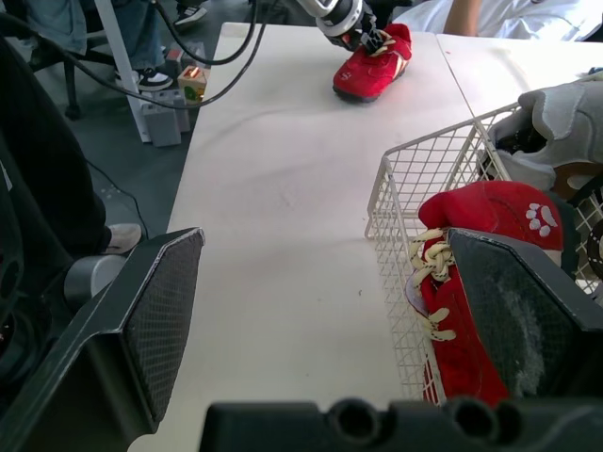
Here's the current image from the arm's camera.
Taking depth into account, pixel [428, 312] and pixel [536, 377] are 13.3 centimetres apart.
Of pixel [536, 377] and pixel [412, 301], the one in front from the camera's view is pixel [536, 377].
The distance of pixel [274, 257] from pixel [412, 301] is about 18.0 centimetres.
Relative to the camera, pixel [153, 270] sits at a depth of 7.0 centimetres.
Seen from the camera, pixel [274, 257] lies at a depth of 35.4 centimetres.
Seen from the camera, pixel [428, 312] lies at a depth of 19.6 centimetres.
